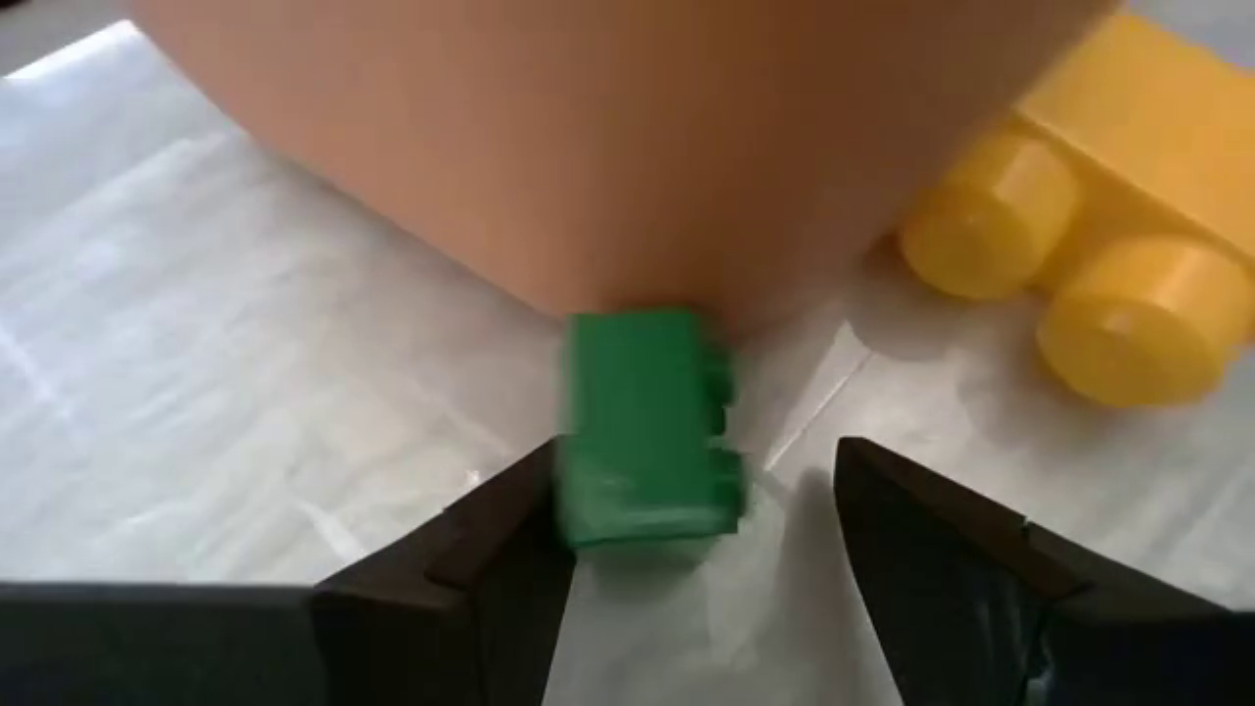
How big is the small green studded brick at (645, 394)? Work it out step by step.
Real span ≈ 3.1 cm
Edge pixels: (640, 312), (654, 539)
Span in pixels = √((654 - 640)² + (539 - 312)²) = 227 px
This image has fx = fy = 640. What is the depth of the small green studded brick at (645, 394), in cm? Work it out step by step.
Depth = focal length × real span / span in pixels = 640 × 3.1 / 227 = 8.7 cm
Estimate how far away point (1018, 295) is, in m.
0.140
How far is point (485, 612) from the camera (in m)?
0.063
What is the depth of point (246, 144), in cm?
14.3
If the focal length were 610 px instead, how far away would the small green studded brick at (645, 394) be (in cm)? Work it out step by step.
Depth = focal length × real span / span in pixels = 610 × 3.1 / 227 = 8.3 cm
